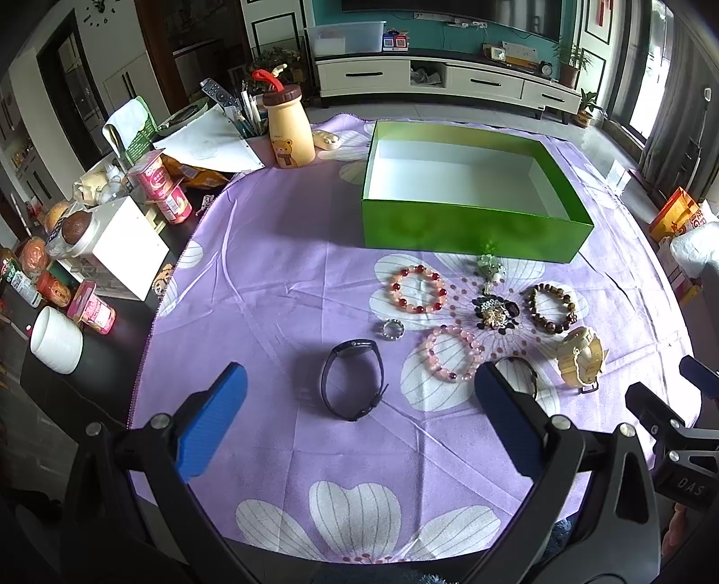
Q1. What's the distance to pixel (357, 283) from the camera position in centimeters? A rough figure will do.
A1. Approximately 30 centimeters.

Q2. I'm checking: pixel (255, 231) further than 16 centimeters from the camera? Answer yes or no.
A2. Yes.

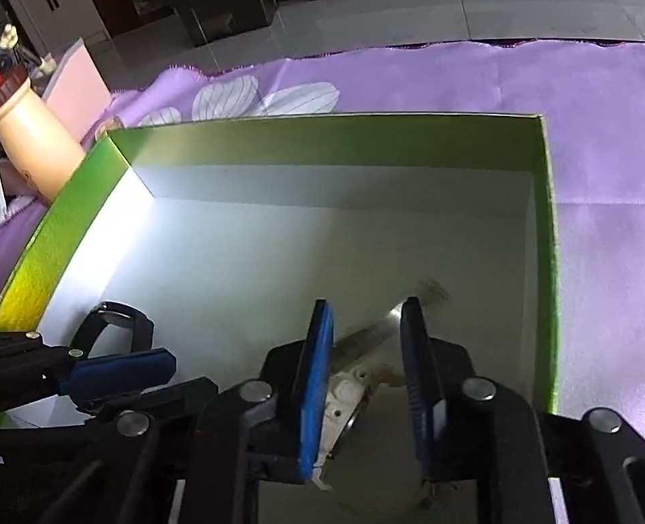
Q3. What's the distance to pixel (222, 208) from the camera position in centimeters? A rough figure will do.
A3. Approximately 28 centimeters.

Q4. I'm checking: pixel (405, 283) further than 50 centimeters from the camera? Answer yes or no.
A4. No.

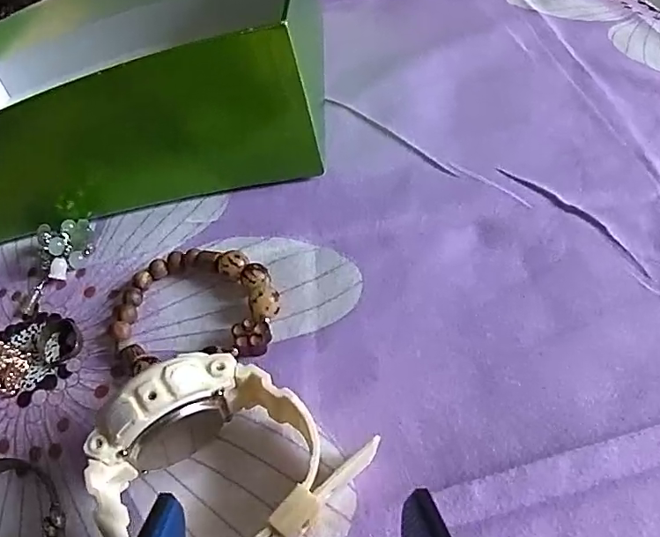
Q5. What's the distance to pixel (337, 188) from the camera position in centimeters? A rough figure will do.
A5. Approximately 23 centimeters.

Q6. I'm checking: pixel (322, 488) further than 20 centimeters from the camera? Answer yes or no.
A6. No.

